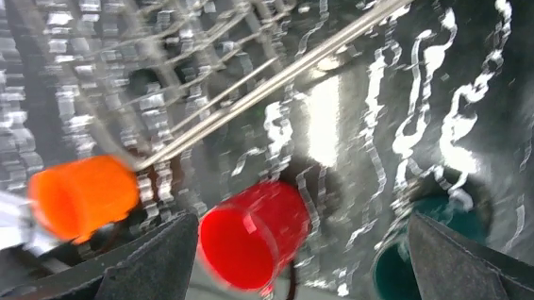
The estimated width of the red cup seen at (271, 213) is 8.0 centimetres.
In the depth comparison of the red cup seen at (271, 213) and the orange cup seen at (78, 196), the closer one is the red cup.
The 3D distance between the dark teal cup seen at (394, 283) and the orange cup seen at (78, 196) comes to 35.3 centimetres.
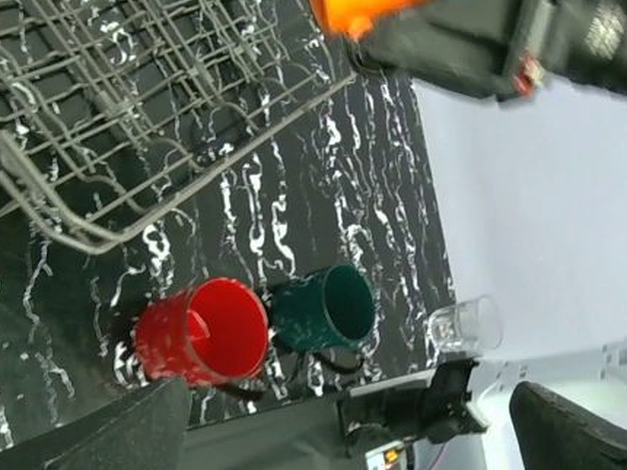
In the depth comparison of the red cup seen at (175, 342) and the dark teal cup seen at (302, 318), the closer one is the red cup.
The 3D distance between the dark teal cup seen at (302, 318) and the red cup seen at (175, 342) comes to 17.4 centimetres.
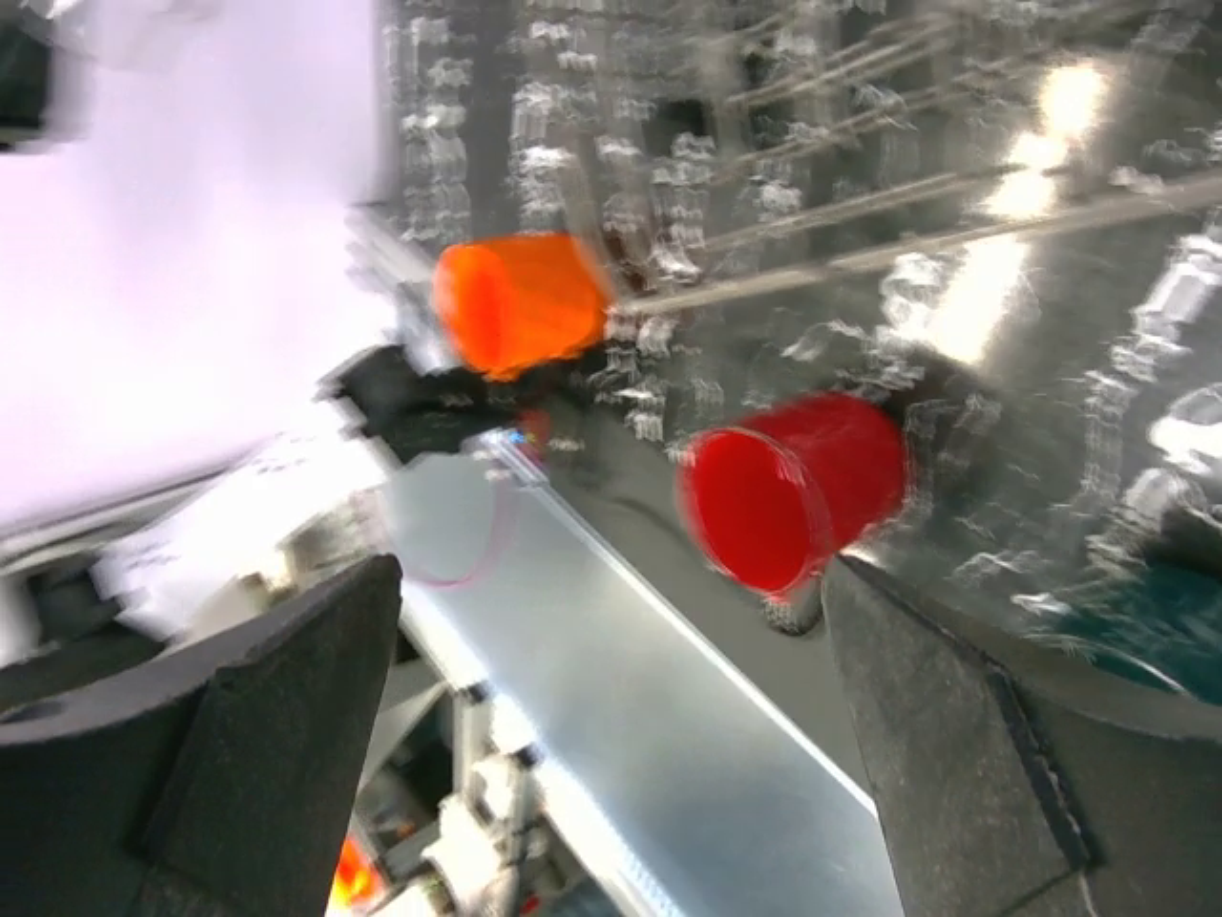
In the depth comparison of the orange cup seen at (524, 300) and the red cup seen at (821, 440), the closer one is the red cup.
The 3D distance between the orange cup seen at (524, 300) and the red cup seen at (821, 440) comes to 21.9 centimetres.
